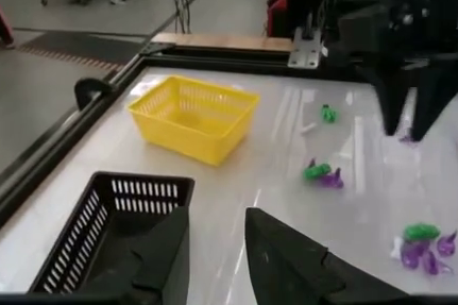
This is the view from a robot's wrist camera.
the small purple trinket at (446, 240) lateral side relative to the gripper - right
the black basket at (125, 202) lateral side relative to the gripper - left
the yellow basket at (191, 115) lateral displacement from the gripper axis - 0.4 cm left
forward distance from the jaw tips along the gripper's axis to the black basket at (125, 202) - 24.9 cm
